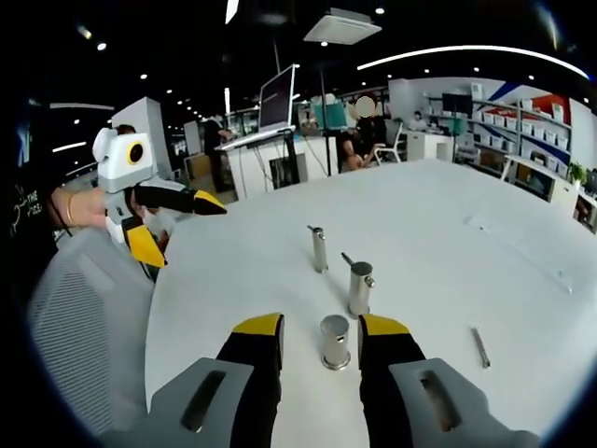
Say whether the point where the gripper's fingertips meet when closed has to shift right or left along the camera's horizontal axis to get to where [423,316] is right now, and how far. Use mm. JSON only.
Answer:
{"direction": "right", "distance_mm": 118}

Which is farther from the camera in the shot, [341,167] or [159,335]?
[341,167]

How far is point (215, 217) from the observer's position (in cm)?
47.1

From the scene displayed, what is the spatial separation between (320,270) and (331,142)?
2.09 meters

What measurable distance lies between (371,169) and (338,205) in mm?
355

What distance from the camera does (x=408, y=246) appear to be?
28.6 centimetres

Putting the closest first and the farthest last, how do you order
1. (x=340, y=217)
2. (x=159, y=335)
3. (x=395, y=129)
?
1. (x=159, y=335)
2. (x=340, y=217)
3. (x=395, y=129)

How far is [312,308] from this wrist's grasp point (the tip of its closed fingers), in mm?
90

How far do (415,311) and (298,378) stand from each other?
0.14 meters

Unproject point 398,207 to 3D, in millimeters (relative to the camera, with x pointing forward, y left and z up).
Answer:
(406, -193, 46)

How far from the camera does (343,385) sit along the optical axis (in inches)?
5.10

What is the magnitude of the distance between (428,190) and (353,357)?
19.33 inches

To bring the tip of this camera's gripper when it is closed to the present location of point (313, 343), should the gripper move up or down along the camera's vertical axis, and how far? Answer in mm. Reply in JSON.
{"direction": "down", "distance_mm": 51}

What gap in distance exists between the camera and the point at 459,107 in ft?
7.54

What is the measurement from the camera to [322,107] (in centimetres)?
159.4

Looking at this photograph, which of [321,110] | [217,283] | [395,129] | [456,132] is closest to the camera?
[217,283]

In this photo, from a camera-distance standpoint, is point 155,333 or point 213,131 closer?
point 155,333

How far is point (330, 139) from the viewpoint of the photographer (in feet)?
6.74

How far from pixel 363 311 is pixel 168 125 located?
210.75 inches

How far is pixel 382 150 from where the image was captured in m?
2.15

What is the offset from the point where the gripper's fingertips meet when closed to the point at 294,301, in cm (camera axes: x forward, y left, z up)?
(9.8, 2.4, -2.4)

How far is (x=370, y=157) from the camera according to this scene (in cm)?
218.2

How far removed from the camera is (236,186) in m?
1.88

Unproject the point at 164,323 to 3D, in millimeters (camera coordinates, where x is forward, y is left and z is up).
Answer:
(189, 197, -128)

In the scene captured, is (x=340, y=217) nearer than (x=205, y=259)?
No

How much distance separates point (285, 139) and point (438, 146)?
337.6 centimetres

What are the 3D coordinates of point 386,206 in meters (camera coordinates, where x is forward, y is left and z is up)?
(0.417, -0.168, 0.048)
